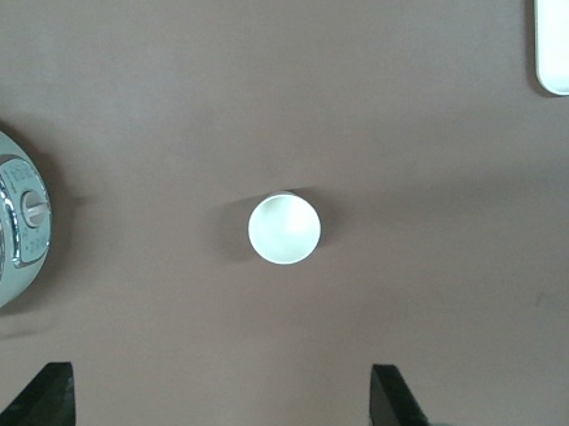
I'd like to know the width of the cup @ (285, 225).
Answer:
Roughly 7.5 cm.
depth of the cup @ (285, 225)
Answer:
Roughly 54.6 cm.
